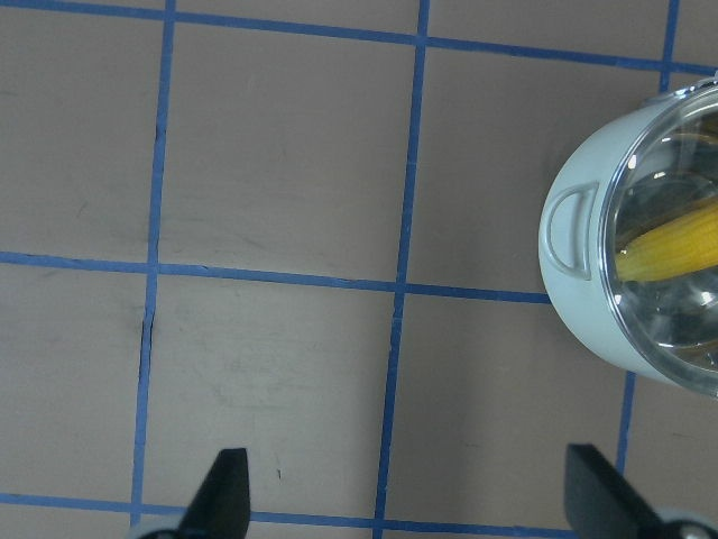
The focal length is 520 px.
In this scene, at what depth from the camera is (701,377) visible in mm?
397

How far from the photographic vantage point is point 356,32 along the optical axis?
19.50 inches

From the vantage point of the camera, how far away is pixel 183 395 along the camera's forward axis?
1.656ft

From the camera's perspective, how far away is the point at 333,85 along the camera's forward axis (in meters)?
0.496

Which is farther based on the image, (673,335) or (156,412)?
(156,412)

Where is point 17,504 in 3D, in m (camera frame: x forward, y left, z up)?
(0.504, 0.339, -0.231)

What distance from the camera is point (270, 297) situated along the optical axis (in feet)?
1.651

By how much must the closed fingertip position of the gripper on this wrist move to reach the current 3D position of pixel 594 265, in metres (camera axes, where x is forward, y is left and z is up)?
(0.223, -0.158, 0.061)

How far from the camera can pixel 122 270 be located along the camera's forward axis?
49.7 centimetres

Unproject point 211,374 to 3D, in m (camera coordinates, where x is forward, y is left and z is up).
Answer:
(0.505, 0.148, -0.103)

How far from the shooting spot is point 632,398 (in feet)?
1.710

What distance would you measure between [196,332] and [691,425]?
504 millimetres

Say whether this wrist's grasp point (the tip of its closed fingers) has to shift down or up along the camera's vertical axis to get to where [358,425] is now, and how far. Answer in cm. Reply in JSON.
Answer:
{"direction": "down", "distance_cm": 9.6}

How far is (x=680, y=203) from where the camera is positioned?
471 mm

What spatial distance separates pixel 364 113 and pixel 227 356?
0.883 ft

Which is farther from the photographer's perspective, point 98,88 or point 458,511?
point 458,511

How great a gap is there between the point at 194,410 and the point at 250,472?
82 mm

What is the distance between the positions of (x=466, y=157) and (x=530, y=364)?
214mm

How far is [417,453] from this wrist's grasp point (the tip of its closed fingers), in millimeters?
379

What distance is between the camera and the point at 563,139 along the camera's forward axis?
507 millimetres

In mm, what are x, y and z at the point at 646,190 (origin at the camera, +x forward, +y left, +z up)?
(471, -257, 71)

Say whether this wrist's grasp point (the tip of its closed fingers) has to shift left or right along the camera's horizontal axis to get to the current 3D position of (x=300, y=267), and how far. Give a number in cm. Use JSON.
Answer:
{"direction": "left", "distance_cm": 7.4}

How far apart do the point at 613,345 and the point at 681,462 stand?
219mm

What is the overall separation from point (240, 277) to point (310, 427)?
0.162 metres
